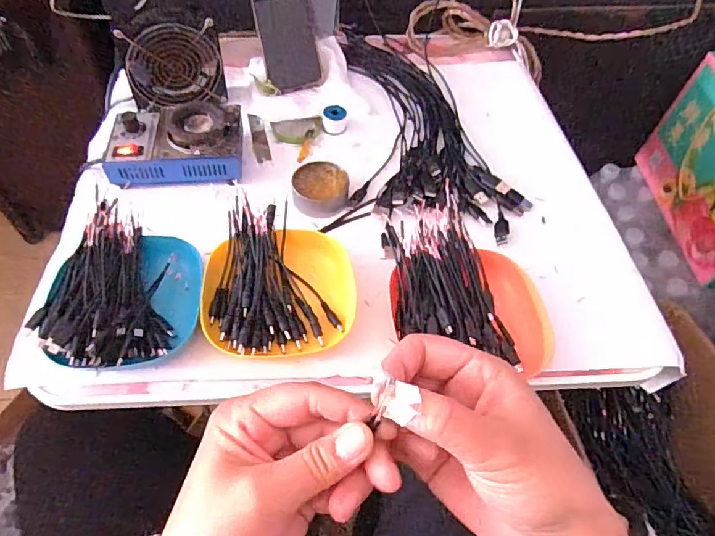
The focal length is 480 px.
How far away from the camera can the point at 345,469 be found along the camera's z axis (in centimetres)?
22.3

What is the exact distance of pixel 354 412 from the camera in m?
0.230

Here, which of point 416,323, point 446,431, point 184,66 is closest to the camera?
point 446,431

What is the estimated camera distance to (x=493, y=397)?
0.242m

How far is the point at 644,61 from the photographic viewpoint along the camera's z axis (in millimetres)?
927

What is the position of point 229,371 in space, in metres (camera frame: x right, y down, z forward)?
(-0.110, 0.089, 0.407)

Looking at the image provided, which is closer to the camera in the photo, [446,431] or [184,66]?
[446,431]

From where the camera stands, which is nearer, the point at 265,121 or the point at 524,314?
the point at 524,314

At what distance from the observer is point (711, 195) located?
2.771 ft

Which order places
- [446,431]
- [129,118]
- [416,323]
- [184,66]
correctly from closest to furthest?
[446,431] < [416,323] < [129,118] < [184,66]

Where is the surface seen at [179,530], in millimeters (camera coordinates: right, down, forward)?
(-81, 120, 215)

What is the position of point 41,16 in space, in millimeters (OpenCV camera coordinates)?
(-493, -391, 720)

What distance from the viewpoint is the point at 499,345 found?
1.434 feet

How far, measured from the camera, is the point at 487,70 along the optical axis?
0.715 m

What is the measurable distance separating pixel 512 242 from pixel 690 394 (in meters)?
0.452

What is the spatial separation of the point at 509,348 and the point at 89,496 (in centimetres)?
49.6

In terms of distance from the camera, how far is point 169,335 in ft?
1.408

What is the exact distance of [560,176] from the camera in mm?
583

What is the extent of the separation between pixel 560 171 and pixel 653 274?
0.430 m

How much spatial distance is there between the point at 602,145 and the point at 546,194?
0.577m

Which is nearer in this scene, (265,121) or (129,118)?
(129,118)

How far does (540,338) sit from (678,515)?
1.062 feet

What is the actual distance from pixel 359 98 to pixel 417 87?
8.8 cm
